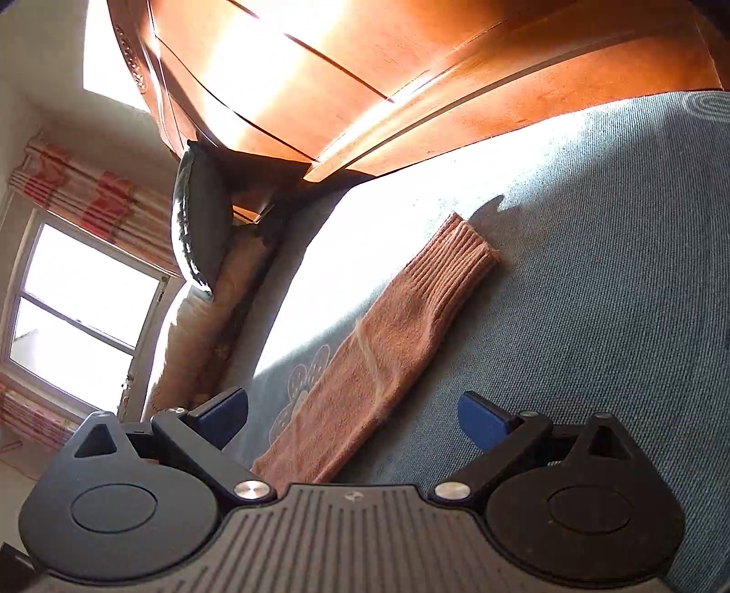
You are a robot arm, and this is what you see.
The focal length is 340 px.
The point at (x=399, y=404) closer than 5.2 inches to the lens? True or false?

false

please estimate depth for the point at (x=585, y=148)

5.7 inches

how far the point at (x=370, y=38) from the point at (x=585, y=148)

7.1 inches

